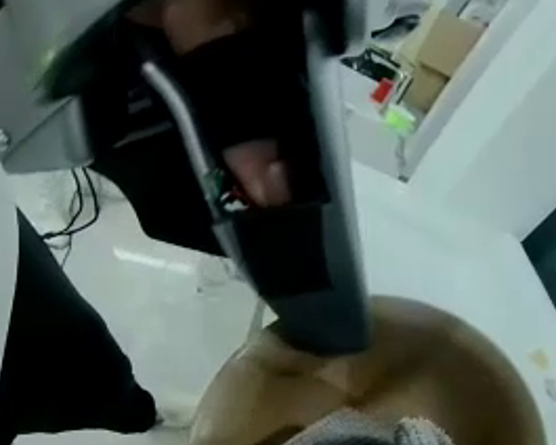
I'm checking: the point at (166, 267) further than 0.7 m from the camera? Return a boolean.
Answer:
True
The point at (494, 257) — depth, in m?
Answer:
0.503
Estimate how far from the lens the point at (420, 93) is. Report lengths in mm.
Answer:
1446
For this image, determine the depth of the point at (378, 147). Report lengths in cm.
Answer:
80.2
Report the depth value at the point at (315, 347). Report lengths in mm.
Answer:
106
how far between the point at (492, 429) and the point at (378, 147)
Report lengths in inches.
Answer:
31.4
